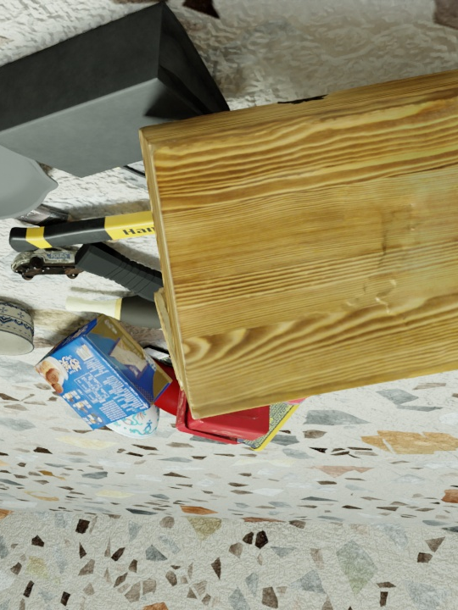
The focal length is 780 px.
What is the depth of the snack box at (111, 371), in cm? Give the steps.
Edges: (67, 336), (138, 413)
True size: about 17.0 cm
Size in pixels = sqrt((138 - 67)^2 + (413 - 336)^2) = 105 px
Distance from the camera = focal length * true size / size in pixels = 780 * 17.0 / 105 = 126.3 cm
